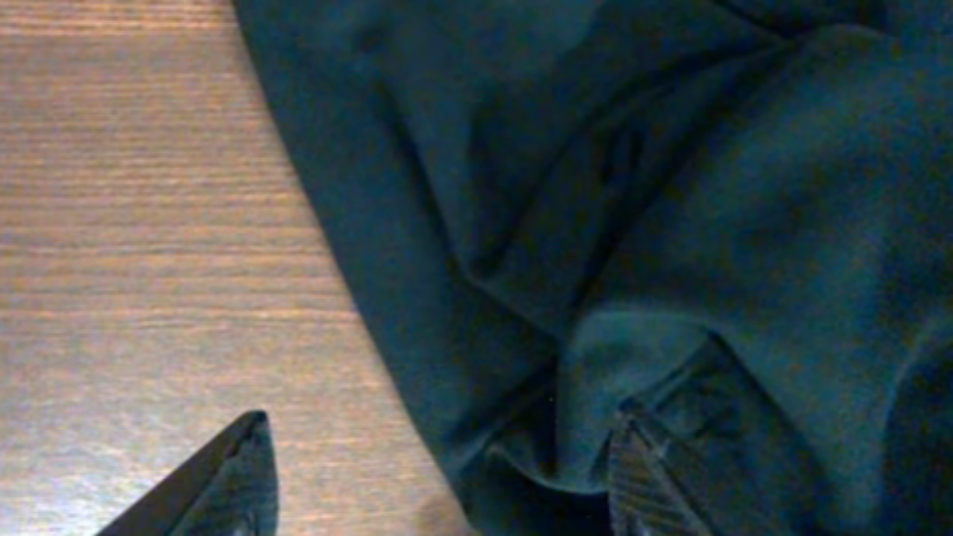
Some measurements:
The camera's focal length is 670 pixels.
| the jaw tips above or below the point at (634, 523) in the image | above |
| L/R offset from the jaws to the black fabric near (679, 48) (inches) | 3.3 to the right |
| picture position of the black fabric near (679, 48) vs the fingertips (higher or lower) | higher |
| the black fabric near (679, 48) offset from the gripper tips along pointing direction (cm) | 16.7 |
